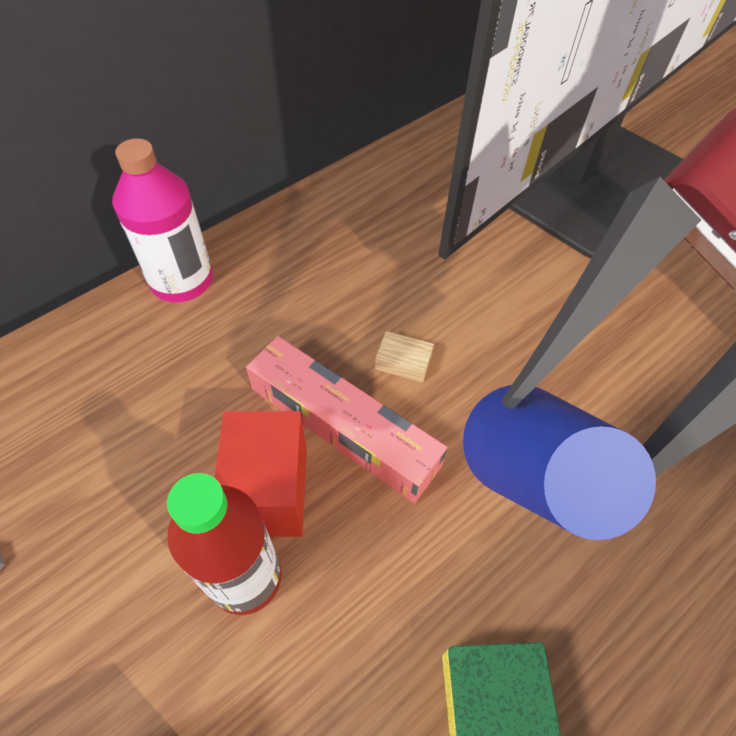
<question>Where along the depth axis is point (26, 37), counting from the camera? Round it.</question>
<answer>Roughly 19 inches</answer>
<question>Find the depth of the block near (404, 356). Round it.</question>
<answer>Roughly 22 inches</answer>
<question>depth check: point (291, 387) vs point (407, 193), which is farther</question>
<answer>Point (407, 193)</answer>
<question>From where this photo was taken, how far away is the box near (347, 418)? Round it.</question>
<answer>Roughly 20 inches</answer>
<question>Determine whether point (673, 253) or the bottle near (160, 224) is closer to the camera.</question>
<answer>The bottle near (160, 224)</answer>
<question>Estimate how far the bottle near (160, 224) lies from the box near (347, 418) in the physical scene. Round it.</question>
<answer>Roughly 9 inches</answer>
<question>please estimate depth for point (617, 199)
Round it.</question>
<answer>Roughly 28 inches</answer>
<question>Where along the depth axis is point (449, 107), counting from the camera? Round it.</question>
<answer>Roughly 32 inches</answer>
